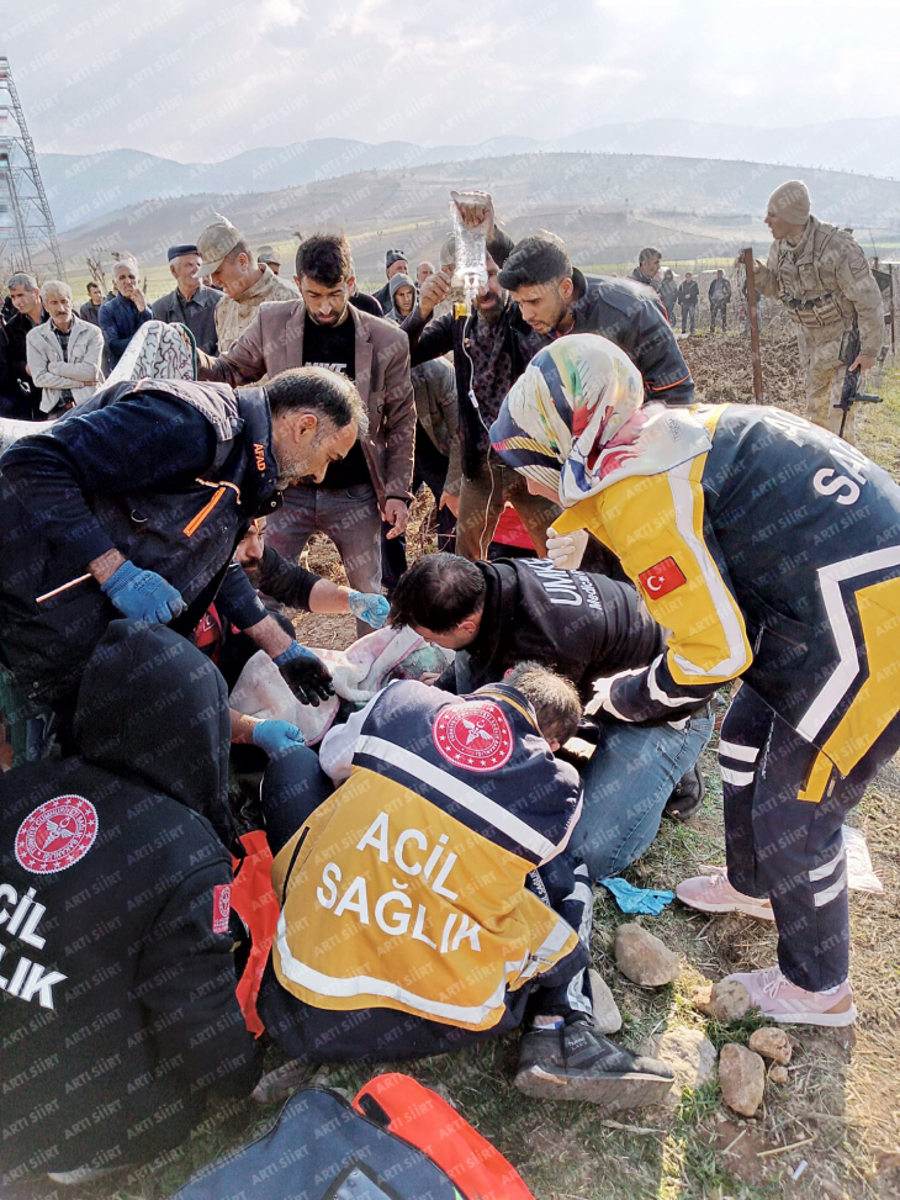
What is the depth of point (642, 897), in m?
2.418
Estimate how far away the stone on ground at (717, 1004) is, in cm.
205.1
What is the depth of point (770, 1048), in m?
1.921
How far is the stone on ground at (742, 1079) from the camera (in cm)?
185.0
